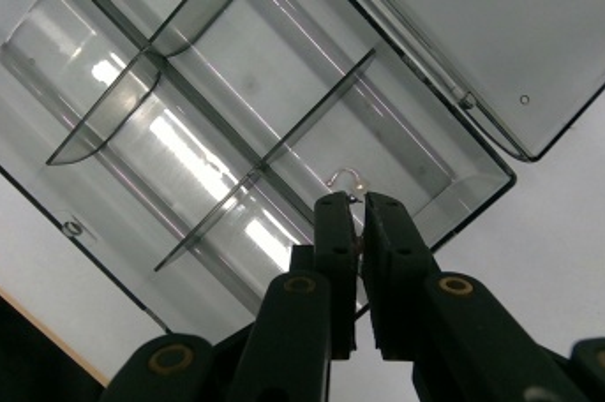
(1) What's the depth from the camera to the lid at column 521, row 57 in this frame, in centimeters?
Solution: The lid at column 521, row 57 sits about 15.0 cm away.
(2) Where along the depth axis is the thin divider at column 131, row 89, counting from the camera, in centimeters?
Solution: Close to 15.3 cm.
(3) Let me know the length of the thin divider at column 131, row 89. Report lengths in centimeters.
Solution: Maybe 5.8 cm.
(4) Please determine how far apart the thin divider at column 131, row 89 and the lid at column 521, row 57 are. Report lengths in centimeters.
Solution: Straight line: 15.6 cm.
